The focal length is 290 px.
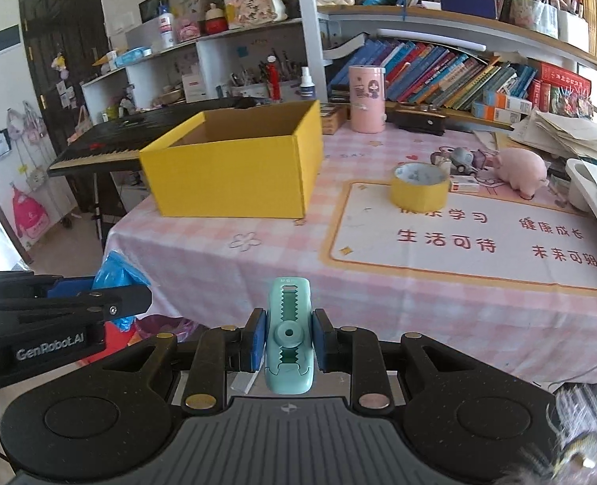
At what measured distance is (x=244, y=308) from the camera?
403 millimetres

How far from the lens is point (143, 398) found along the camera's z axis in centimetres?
5.2

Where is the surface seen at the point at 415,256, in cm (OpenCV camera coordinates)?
(13.3, 1.5, 31.8)

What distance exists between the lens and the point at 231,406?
54 millimetres

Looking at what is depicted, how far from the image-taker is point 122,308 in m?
0.136

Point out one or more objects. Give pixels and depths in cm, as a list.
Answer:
- yellow tape roll (418,187): 36.3 cm
- pink pig toy (521,167): 37.8 cm
- open yellow cardboard box (235,169): 36.0 cm
- pink cup (367,98): 59.7 cm
- mint-green correction tape dispenser (289,335): 12.8 cm
- blue packet (116,274): 15.8 cm

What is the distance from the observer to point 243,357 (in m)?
0.094

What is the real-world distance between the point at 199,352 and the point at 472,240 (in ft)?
1.170

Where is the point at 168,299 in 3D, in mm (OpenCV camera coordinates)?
(-235, 103, 494)

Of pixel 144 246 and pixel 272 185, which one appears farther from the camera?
pixel 144 246

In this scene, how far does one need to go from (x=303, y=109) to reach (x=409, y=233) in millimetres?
291

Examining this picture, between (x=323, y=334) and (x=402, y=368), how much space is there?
1.26 inches

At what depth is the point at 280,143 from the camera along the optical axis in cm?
32.8

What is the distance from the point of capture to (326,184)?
0.465 metres

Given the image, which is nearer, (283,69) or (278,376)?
(278,376)

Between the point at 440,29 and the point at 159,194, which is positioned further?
the point at 440,29

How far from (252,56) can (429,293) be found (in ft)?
3.559

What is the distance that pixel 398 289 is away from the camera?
0.288m
